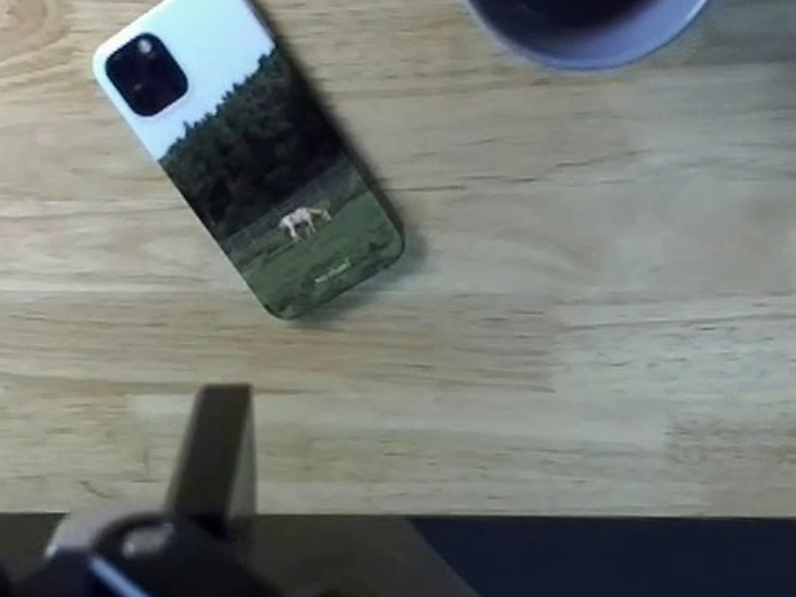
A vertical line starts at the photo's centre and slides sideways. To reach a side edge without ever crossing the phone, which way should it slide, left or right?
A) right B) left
A
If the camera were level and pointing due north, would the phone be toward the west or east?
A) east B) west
B
